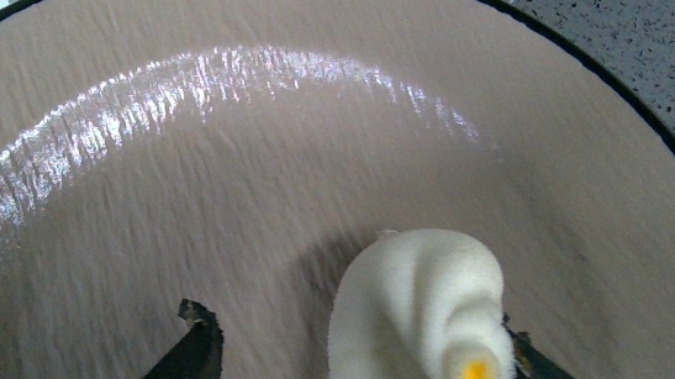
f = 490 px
gripper-frame offset to the plate @ (201, 126): Left by 37 millimeters, up by 23 millimeters, forward by 63 millimeters.
